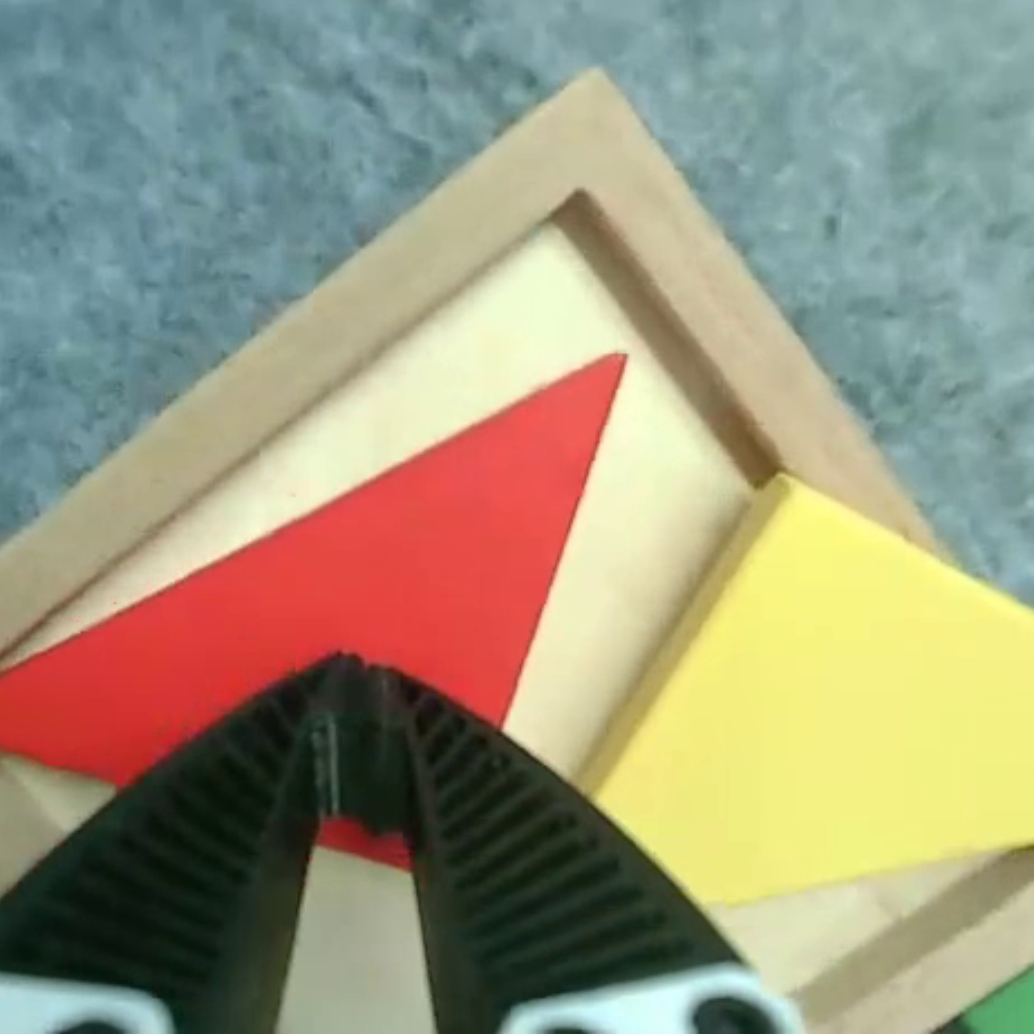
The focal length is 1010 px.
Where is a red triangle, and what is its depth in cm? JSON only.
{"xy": [428, 544], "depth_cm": 12.5}
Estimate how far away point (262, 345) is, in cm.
11.7
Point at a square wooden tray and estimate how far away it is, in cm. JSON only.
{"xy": [271, 361], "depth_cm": 11.7}
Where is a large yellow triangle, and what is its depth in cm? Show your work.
Position in the image: (851, 701)
Edge pixels: (665, 645), (1030, 845)
Apparent size = √((1030 − 665)² + (845 − 645)²) = 416 px
Real size ≈ 5.1 cm
Depth = focal length × real size / apparent size = 1010 × 5.1 / 416 = 12.4 cm
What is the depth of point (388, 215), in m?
0.12
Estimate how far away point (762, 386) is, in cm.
12.0
